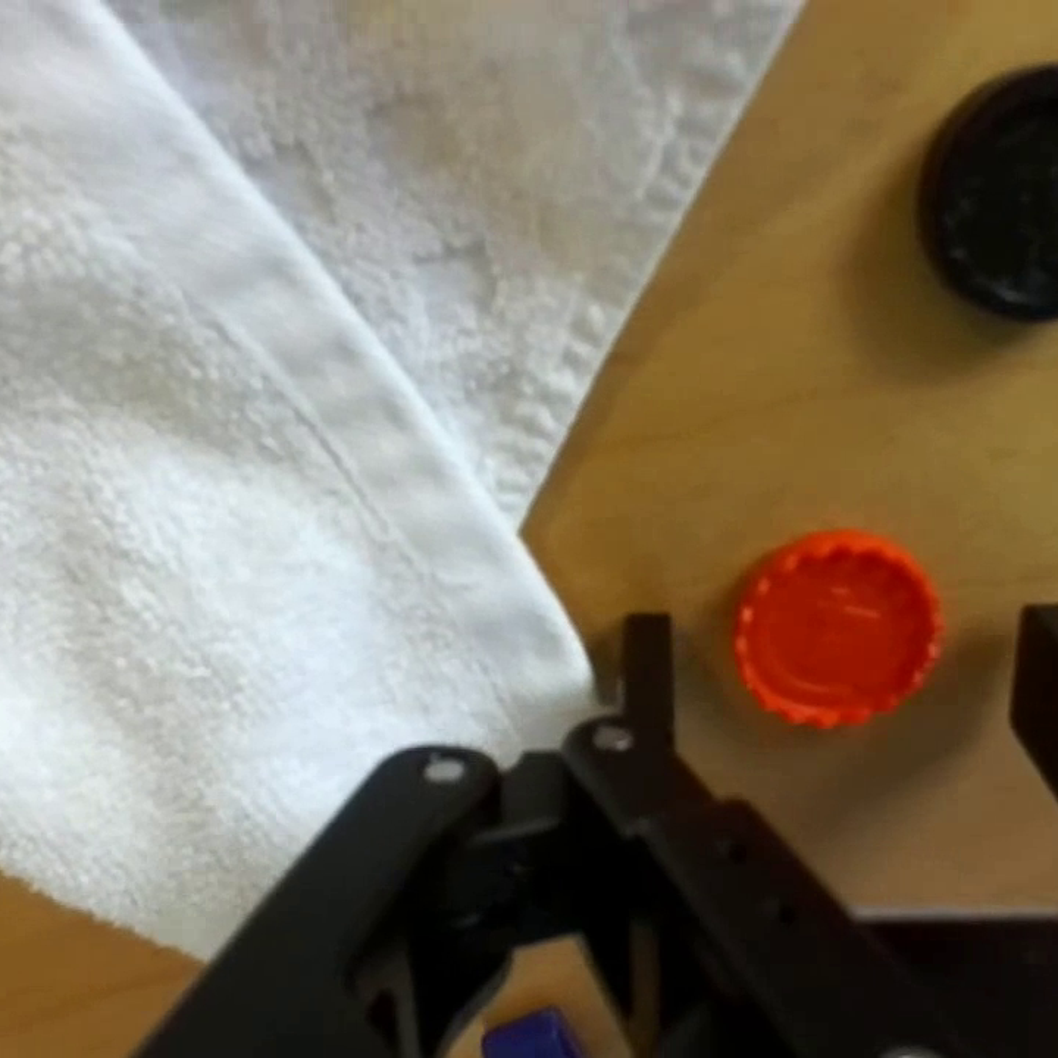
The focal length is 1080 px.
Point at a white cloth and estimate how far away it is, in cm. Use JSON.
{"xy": [155, 369], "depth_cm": 12.8}
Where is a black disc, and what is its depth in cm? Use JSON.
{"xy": [1049, 193], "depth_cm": 13.4}
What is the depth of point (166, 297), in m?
0.122
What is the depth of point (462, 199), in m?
0.130
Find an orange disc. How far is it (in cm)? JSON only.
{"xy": [838, 631], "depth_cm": 16.2}
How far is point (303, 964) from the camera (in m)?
0.088
